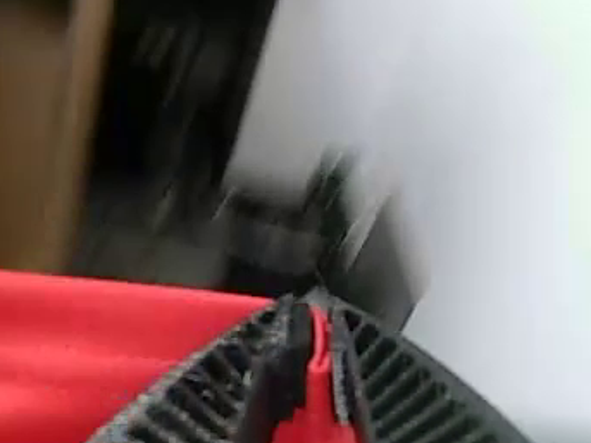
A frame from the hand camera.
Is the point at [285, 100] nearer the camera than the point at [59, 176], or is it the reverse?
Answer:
The point at [59, 176].
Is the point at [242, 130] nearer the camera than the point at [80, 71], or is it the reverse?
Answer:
The point at [80, 71].
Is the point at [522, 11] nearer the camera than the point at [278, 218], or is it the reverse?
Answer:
The point at [522, 11].
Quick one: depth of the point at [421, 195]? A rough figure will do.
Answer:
Roughly 1.3 m.
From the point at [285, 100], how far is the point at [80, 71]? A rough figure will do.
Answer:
Roughly 0.8 m.
